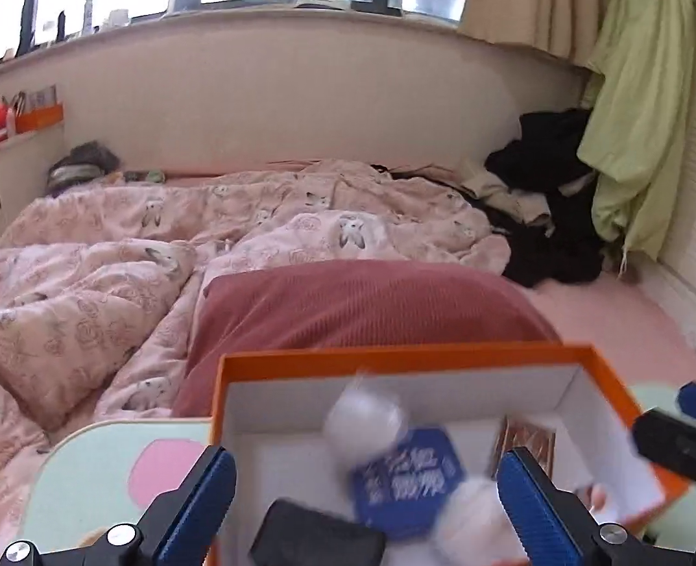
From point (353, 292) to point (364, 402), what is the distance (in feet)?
0.473

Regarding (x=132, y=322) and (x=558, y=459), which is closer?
(x=558, y=459)

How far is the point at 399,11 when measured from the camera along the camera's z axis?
1124 mm

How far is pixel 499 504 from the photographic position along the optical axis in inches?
6.19

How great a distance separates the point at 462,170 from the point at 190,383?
1.242 meters

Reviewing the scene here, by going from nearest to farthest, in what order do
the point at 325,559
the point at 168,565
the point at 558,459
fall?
the point at 168,565 → the point at 325,559 → the point at 558,459

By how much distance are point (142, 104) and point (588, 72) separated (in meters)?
1.552

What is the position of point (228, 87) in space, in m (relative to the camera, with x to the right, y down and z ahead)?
(-0.381, -0.637, 1.142)

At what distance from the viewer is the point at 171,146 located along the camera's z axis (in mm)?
1201

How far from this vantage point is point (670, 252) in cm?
85.6

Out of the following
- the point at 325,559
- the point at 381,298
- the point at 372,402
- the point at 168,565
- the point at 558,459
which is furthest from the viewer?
the point at 381,298

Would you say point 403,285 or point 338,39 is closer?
point 403,285

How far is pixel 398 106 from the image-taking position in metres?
1.239

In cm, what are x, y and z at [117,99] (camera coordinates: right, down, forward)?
(-76.2, -64.3, 108.1)

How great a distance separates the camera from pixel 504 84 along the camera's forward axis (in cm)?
120.6

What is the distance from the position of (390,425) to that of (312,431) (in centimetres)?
6.4

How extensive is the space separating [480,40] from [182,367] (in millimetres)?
1317

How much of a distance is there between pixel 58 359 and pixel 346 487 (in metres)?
0.382

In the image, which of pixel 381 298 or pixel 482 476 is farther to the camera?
pixel 381 298

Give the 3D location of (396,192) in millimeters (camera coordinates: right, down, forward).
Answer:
(124, -239, 1027)

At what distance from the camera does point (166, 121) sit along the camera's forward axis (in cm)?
115.6

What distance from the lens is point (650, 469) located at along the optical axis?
6.47 inches

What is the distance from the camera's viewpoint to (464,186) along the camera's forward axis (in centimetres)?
122.4
